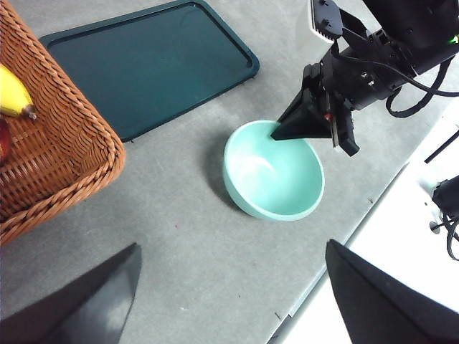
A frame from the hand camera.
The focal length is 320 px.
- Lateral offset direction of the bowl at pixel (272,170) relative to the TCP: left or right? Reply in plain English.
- The bowl at pixel (272,170) is positioned to the gripper's right.
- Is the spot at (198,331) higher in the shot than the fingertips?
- No.
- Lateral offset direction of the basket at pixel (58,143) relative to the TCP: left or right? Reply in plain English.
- The basket at pixel (58,143) is positioned to the gripper's left.
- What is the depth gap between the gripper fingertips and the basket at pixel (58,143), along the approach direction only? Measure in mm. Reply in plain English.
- Looking down the gripper's axis, the fingertips are behind the basket at pixel (58,143) by 211 millimeters.
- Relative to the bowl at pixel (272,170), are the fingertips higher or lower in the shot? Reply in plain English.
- In the shot, the fingertips appear lower than the bowl at pixel (272,170).
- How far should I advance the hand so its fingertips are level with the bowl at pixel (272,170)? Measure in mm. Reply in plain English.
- Along where the gripper points, the separation between its tips and the bowl at pixel (272,170) is 293 millimeters.
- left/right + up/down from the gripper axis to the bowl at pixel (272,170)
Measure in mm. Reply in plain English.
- In the gripper's frame, pointing the fingers straight at the bowl at pixel (272,170) calls for a shift of 48 millimeters right and 75 millimeters down.
